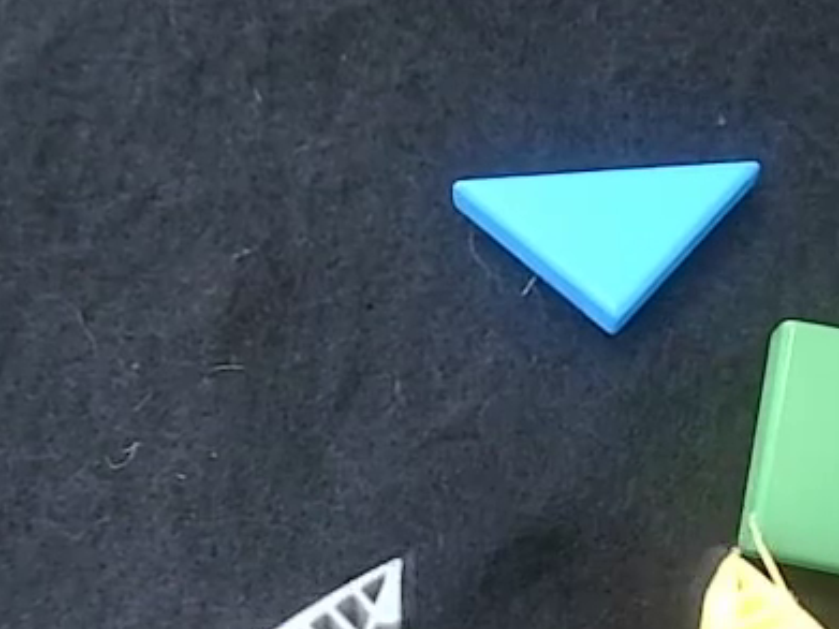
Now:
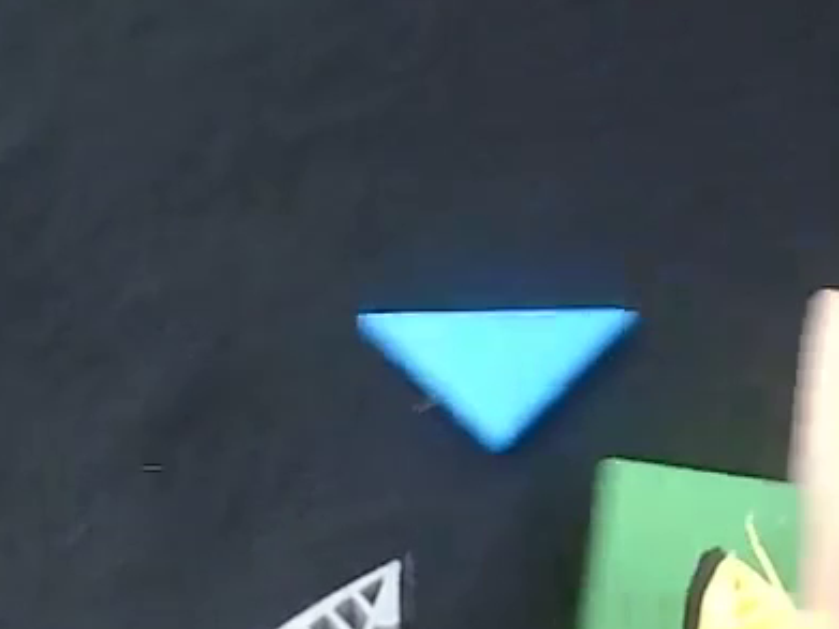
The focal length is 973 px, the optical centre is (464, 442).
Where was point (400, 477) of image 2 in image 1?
[498, 369]
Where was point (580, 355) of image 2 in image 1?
[698, 218]
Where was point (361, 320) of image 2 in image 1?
[451, 189]
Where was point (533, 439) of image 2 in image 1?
[650, 316]
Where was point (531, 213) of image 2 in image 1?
[638, 58]
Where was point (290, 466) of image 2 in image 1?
[374, 361]
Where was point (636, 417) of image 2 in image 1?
[771, 287]
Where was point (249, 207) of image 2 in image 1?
[316, 72]
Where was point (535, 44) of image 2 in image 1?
out of view
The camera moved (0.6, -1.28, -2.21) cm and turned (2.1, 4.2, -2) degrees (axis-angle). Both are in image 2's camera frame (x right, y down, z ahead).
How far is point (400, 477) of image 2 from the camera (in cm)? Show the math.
Match in image 1: (498, 369)
Lens distortion: small
Corrected for the turn = (498, 369) rotated by (-2.1, -4.2, 2) degrees = (429, 405)
Shift in y = 405 - 477 = -72 px
Pixels from centre = 405 - 442 = -37 px
Depth = (focal length · move down - pixels from centre · move ahead) / shift = (973 · (-1.28) - (-37) · (-2.21)) / (-72) = (-1245.44 - 81.77) / (-72) = -1327.21 / (-72) = 18.4 cm
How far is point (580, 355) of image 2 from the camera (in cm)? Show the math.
Match in image 1: (698, 218)
Lens distortion: small
Corrected for the turn = (698, 218) rotated by (-2.1, -4.2, 2) degrees = (629, 265)
Shift in y = 265 - 355 = -90 px
Pixels from centre = 265 - 442 = -177 px
Depth = (focal length · move down - pixels from centre · move ahead) / shift = (973 · (-1.28) - (-177) · (-2.21)) / (-90) = (-1245.44 - 391.17) / (-90) = -1636.61 / (-90) = 18.2 cm
